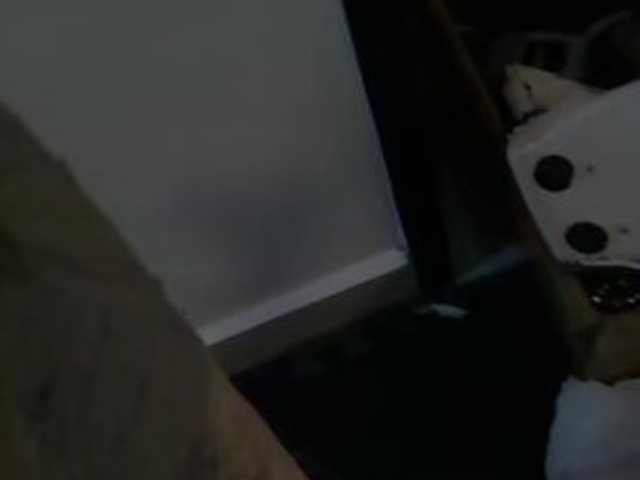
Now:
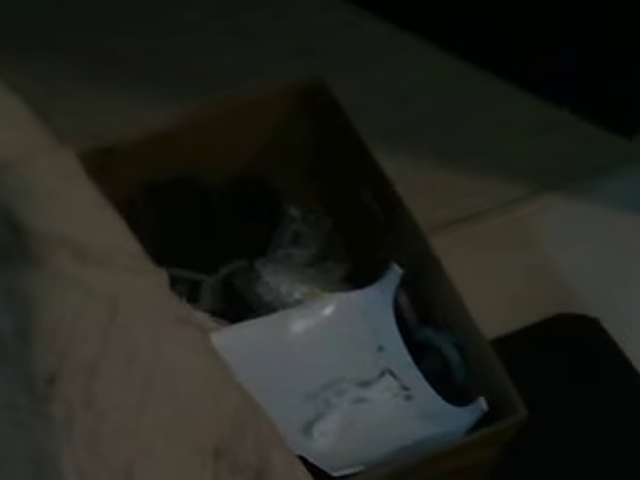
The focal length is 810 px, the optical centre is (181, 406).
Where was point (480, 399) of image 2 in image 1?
out of view
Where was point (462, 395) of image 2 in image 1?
out of view
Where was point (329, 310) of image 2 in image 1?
out of view
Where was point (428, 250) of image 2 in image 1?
out of view
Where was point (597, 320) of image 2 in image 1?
out of view
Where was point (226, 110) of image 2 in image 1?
out of view
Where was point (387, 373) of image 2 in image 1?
out of view
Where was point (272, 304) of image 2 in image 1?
out of view
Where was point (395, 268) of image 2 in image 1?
out of view
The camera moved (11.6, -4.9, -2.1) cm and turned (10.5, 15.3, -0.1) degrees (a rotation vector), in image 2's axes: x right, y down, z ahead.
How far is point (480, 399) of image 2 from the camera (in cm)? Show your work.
Same point in image 1: out of view, so can't triangulate
Depth by eye ≈ 66.9 cm
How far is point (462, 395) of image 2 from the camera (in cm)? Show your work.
Same point in image 1: out of view, so can't triangulate
Depth by eye ≈ 70.9 cm
